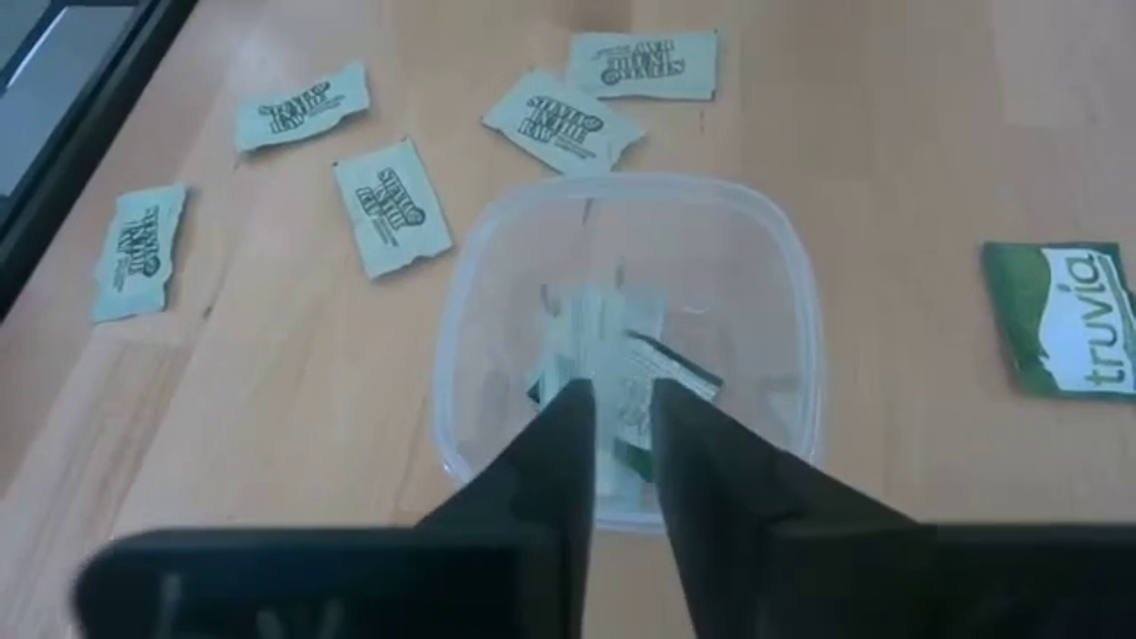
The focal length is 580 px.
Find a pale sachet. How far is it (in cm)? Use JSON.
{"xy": [293, 116], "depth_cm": 24.9}
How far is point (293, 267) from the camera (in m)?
0.22
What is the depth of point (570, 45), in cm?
24.7
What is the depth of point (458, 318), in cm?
13.9
